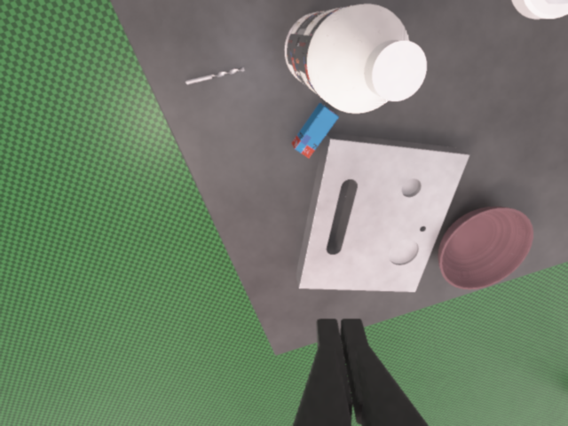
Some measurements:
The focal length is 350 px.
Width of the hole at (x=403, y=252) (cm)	4 centimeters
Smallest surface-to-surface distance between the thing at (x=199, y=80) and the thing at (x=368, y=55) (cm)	4 centimeters
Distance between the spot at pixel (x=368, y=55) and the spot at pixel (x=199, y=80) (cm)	21 centimeters
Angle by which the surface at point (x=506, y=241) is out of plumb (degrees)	45 degrees
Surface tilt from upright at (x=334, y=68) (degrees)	28 degrees
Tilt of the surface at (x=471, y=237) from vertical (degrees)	90 degrees
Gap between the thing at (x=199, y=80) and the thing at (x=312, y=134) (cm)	8 centimeters
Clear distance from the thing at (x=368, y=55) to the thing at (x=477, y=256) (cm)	24 centimeters
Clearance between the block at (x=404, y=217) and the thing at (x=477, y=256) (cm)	1 centimeter
